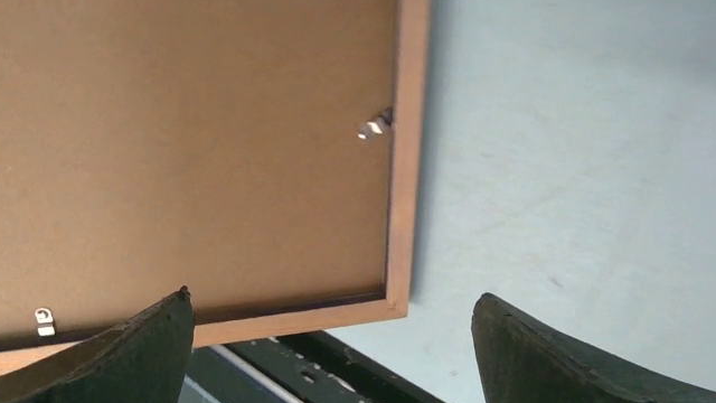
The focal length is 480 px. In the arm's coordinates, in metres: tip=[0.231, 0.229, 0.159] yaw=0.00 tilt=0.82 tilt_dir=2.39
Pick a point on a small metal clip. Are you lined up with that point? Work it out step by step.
Small metal clip: at (45, 317)
Where the gripper would land if lowered vertically: (502, 198)
Offset right in the image ≈ -0.178 m
Offset up in the image ≈ -0.059 m
Image right, in the arm's axes = (cos(yaw), sin(yaw)) = (cos(0.00), sin(0.00)) = (1.000, 0.000)
Image up, in the arm's axes = (-sin(yaw), cos(yaw)) = (0.000, 1.000)
Move = offset right * image right + offset up * image up = -0.178 * (1.000, 0.000) + (-0.059) * (0.000, 1.000) = (-0.178, -0.059) m
Goal = tip + move = (0.231, 0.229) + (-0.178, -0.059) = (0.053, 0.170) m
Length of the move = sqrt((-0.178)^2 + (-0.059)^2) = 0.188 m
Lined up (within 0.02 m)? 0.188 >= 0.02, so no
